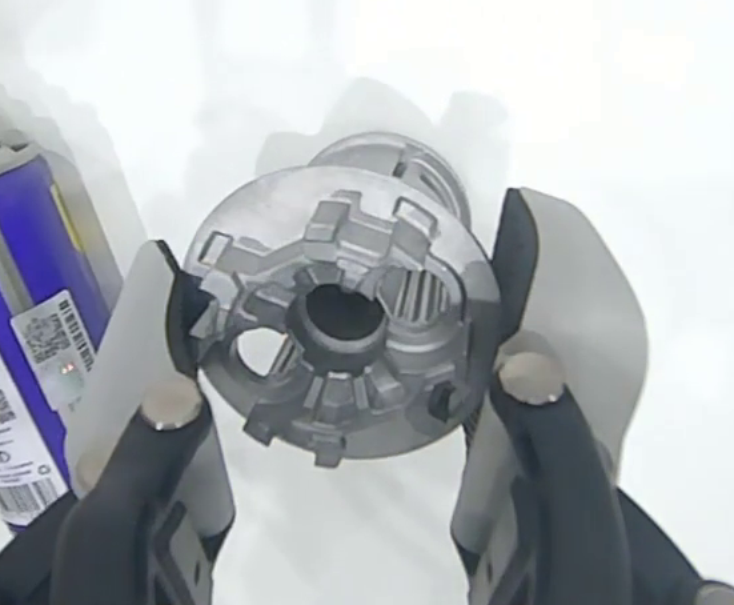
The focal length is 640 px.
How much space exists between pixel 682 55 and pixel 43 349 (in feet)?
0.524

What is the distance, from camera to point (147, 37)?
0.145 metres

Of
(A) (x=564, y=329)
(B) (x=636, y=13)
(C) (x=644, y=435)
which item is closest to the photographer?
(A) (x=564, y=329)

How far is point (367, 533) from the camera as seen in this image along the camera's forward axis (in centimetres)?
21.8

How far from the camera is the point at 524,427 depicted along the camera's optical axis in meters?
0.084

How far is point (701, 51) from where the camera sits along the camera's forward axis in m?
0.136

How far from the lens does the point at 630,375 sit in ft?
0.322

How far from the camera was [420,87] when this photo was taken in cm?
14.6

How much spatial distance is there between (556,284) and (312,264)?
39 mm

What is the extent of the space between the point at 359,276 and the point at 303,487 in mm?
121

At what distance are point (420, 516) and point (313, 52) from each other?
144mm

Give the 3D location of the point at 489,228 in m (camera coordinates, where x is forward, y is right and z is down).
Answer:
(0.163, 0.030, -0.016)

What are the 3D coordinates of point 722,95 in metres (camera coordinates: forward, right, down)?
(0.141, 0.081, -0.045)

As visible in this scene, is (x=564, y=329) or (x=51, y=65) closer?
(x=564, y=329)

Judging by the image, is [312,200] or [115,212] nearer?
[312,200]

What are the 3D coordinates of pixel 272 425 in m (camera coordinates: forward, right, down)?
(0.118, -0.017, 0.023)

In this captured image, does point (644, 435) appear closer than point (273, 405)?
No

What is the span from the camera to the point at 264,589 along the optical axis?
23.5cm

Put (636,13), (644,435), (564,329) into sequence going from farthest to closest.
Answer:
(644,435)
(636,13)
(564,329)

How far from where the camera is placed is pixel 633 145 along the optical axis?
0.148 meters

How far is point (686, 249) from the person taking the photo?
161 millimetres

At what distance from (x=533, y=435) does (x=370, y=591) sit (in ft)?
0.556

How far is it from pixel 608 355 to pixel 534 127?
0.229ft
